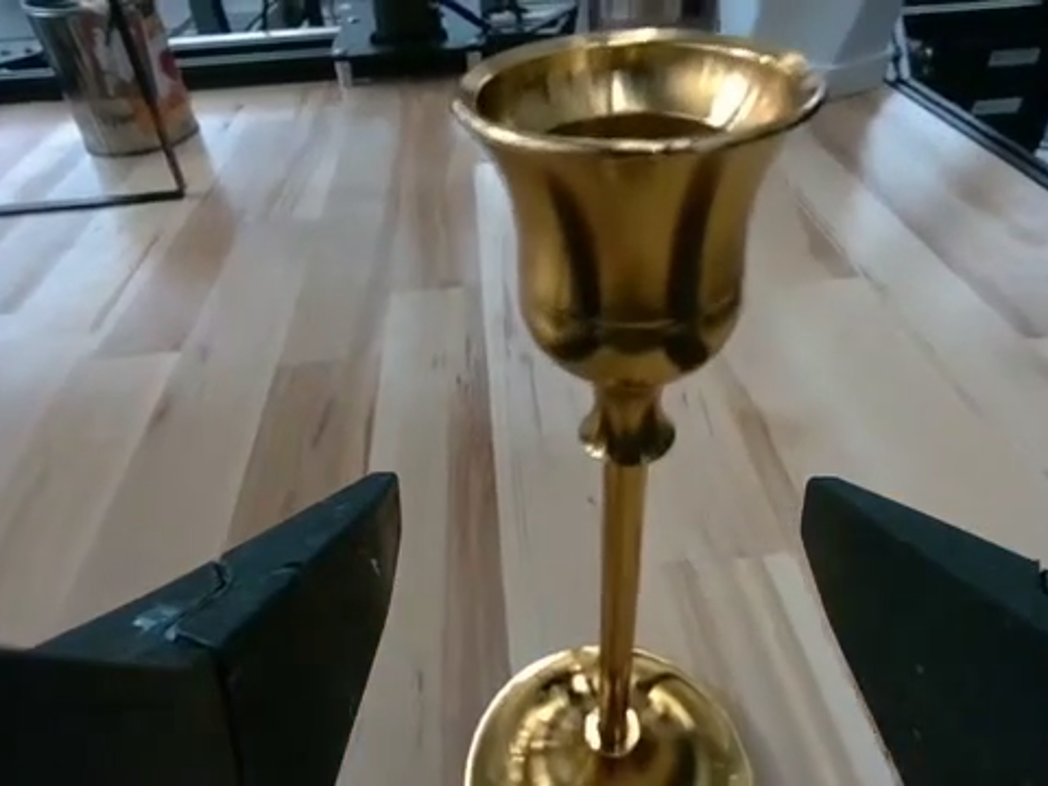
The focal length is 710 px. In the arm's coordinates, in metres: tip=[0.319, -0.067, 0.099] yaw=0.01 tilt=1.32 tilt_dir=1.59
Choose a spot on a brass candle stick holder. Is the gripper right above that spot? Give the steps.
Brass candle stick holder: at (632, 121)
Spot straight below the gripper: (611, 523)
Error right in the image ~ 0.001 m
Error up in the image ~ 0.002 m
Image right, in the arm's axes = (cos(yaw), sin(yaw)) = (cos(0.01), sin(0.01)) = (1.000, 0.010)
Image up, in the arm's axes = (-sin(yaw), cos(yaw)) = (-0.010, 1.000)
Move = error right * image right + error up * image up = 0.001 * (1.000, 0.010) + 0.002 * (-0.010, 1.000) = (0.001, 0.002) m
Goal = tip + move = (0.319, -0.067) + (0.001, 0.002) = (0.320, -0.065) m
Length of the move = sqrt(0.001**2 + 0.002**2) = 0.002 m
Lined up (within 0.02 m)? 0.002 < 0.02, so yes
